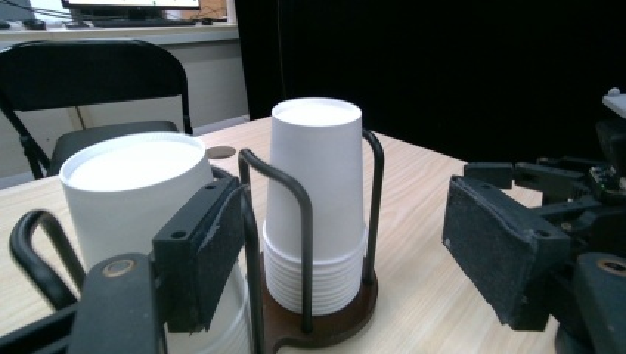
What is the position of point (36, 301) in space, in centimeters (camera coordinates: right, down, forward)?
(-21.4, 9.7, 24.6)

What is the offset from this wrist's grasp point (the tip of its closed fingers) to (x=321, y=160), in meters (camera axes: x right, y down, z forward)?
(-0.006, -0.016, 0.066)

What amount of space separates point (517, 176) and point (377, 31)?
1.062 metres

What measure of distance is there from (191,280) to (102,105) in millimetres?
1526

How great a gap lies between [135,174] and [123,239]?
2.4 centimetres

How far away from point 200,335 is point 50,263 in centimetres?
22.3

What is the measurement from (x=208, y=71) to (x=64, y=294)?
1671mm

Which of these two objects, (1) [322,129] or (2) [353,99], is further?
(2) [353,99]

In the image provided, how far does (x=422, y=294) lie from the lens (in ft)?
0.855

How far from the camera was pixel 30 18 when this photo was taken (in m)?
1.330

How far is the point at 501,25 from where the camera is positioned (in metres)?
0.906

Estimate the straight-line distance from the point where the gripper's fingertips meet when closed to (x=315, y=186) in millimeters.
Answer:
73

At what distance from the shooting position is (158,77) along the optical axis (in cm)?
89.8

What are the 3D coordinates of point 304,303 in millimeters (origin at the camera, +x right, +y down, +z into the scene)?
(-4, 80, 202)

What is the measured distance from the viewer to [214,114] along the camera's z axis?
172.5 cm

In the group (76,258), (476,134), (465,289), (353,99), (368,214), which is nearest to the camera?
(76,258)

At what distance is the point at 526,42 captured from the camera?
0.879 m

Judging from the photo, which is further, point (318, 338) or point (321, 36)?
point (321, 36)

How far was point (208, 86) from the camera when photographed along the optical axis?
1.643 m

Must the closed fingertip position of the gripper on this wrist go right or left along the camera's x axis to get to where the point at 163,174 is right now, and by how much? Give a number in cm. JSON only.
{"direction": "left", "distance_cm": 6.7}

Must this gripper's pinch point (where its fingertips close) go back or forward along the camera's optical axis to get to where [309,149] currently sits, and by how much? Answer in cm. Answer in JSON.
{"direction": "forward", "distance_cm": 6.4}

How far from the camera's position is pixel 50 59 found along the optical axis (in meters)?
0.745

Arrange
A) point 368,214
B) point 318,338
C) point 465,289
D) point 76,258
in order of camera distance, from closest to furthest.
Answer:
point 76,258 < point 318,338 < point 465,289 < point 368,214

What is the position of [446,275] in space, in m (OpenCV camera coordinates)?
(0.118, 0.087, 0.279)

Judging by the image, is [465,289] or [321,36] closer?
[465,289]

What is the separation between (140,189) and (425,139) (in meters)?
1.183

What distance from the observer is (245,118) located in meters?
1.848
